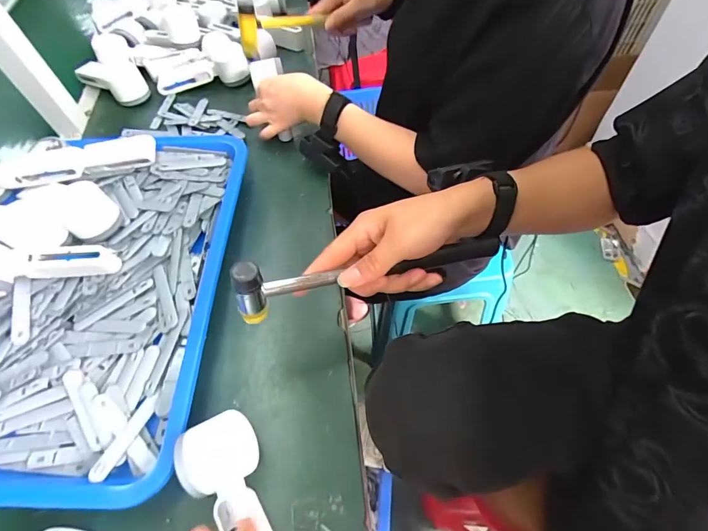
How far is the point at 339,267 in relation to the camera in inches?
12.90

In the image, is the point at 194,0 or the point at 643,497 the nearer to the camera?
the point at 643,497

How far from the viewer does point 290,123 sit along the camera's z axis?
555mm

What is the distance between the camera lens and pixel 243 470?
0.324 metres

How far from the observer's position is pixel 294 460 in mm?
351

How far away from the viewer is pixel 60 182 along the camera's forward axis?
1.641ft

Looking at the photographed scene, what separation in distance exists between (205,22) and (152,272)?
23.34 inches

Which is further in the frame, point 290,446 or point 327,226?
point 327,226

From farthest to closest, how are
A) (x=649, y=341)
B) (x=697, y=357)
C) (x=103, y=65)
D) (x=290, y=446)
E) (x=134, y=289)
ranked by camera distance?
(x=103, y=65) → (x=134, y=289) → (x=290, y=446) → (x=649, y=341) → (x=697, y=357)

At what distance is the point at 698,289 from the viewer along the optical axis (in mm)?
268

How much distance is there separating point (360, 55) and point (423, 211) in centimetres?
115.7

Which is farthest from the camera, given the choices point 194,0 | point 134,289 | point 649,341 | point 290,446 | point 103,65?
point 194,0

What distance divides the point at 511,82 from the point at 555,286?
1127 mm

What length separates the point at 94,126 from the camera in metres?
0.658

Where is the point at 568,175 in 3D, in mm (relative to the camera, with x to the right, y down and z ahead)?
(217, -90, 376)

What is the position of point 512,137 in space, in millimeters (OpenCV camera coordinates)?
(179, -144, 422)

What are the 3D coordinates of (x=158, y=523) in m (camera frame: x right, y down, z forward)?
(-0.176, 0.233, 0.330)

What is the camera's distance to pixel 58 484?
329 millimetres

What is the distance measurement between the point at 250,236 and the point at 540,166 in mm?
348

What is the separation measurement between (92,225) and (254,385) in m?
0.293

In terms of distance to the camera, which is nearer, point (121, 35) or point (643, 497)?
point (643, 497)

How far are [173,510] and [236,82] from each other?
0.673 metres

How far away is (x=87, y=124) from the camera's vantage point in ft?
2.132
